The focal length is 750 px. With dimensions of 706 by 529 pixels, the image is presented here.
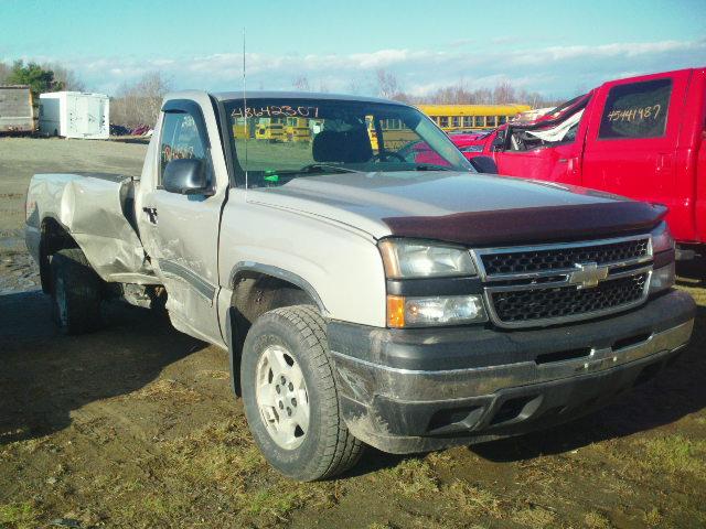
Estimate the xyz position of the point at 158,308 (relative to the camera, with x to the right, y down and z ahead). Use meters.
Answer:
(-1.43, 0.32, 5.51)

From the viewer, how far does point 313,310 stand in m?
3.26

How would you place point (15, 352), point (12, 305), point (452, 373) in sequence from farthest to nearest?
point (12, 305)
point (15, 352)
point (452, 373)

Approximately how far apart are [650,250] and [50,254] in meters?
4.84

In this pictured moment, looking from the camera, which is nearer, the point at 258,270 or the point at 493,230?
the point at 493,230

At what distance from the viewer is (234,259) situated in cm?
374

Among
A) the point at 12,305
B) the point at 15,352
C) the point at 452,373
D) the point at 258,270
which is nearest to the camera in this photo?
the point at 452,373

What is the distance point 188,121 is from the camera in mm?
4570

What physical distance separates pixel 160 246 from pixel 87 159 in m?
26.8

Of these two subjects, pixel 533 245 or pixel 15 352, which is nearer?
pixel 533 245

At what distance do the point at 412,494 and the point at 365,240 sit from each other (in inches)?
47.4

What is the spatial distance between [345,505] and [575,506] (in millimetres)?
981

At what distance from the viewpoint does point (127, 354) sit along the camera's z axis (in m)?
5.64

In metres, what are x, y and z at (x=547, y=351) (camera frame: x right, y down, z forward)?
(0.75, 0.34, 2.91)

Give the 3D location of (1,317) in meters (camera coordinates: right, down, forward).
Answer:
(-3.16, 0.48, 6.75)

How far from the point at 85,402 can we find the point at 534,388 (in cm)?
291

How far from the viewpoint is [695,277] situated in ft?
23.5

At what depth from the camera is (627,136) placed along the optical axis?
6992 millimetres

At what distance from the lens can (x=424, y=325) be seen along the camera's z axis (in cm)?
285

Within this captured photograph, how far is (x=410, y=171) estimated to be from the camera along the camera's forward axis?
4297mm

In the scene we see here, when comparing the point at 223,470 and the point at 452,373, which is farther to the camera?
the point at 223,470

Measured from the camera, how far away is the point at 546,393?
9.57 feet

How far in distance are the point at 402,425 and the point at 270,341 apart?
807 millimetres
